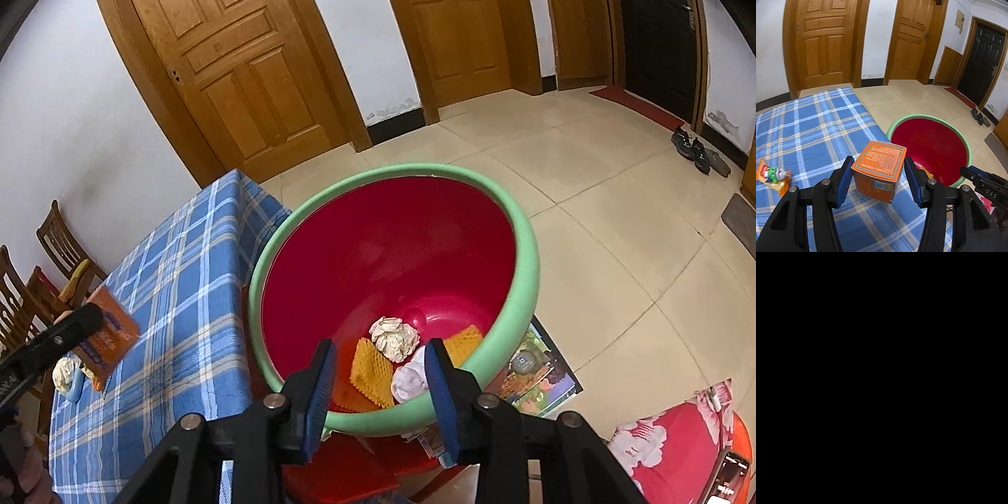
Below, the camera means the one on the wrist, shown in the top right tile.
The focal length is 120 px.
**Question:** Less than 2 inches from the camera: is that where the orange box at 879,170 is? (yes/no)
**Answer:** no

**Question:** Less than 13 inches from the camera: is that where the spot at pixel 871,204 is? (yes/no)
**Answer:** yes

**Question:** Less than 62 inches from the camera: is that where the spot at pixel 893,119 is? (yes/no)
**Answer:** yes

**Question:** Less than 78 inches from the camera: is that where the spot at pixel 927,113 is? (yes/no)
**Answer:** yes

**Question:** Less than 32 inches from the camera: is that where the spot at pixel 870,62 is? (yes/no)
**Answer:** no

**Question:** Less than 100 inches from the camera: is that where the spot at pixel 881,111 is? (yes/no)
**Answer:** yes

